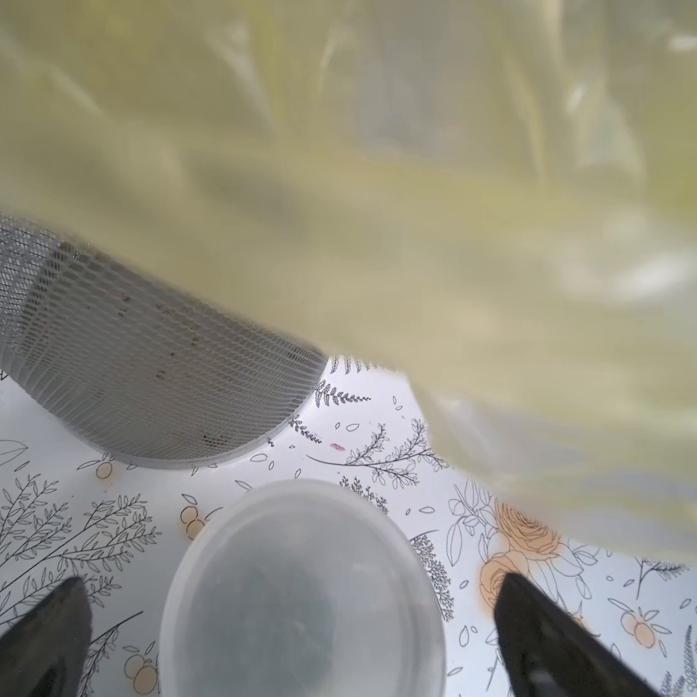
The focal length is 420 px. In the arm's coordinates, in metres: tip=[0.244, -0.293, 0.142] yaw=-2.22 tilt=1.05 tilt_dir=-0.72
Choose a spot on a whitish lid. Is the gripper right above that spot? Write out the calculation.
Whitish lid: pixel (301, 606)
Where the gripper would land: (284, 596)
Gap right in the image: about 0.005 m
Gap up in the image: about -0.003 m
Image right, in the arm's axes = (cos(yaw), sin(yaw)) = (cos(-2.22), sin(-2.22)) = (-0.605, -0.797)
Image up, in the arm's axes = (-sin(yaw), cos(yaw)) = (0.797, -0.605)
Move = gap right * image right + gap up * image up = 0.005 * (-0.605, -0.797) + (-0.003) * (0.797, -0.605) = (-0.005, -0.002) m
Target = tip + move = (0.244, -0.293) + (-0.005, -0.002) = (0.239, -0.295) m
Length of the move = sqrt((-0.005)^2 + (-0.002)^2) = 0.005 m
Lined up (within 0.02 m)? 0.005 < 0.02, so yes
